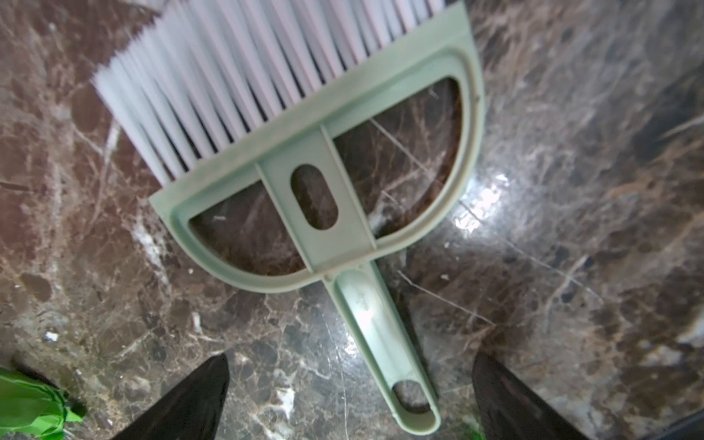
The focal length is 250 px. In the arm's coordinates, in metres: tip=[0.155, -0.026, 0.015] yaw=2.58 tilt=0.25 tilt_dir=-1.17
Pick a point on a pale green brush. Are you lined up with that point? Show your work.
Pale green brush: at (316, 191)
Where the gripper would land: (351, 350)
Gap right in the picture ≈ -0.013 m
Gap up in the picture ≈ 0.062 m
Picture right, in the arm's axes = (cos(yaw), sin(yaw)) = (cos(2.58), sin(2.58)) = (-0.846, 0.533)
Picture up, in the arm's axes = (-sin(yaw), cos(yaw)) = (-0.533, -0.846)
Move = gap right × picture right + gap up × picture up = -0.013 × (-0.846, 0.533) + 0.062 × (-0.533, -0.846) = (-0.022, -0.059) m
New position = tip + move = (0.155, -0.026) + (-0.022, -0.059) = (0.133, -0.085) m
Distance to move = √((-0.022)² + (-0.059)²) = 0.063 m
Lined up (within 0.02 m)? 0.063 ≥ 0.02, so no
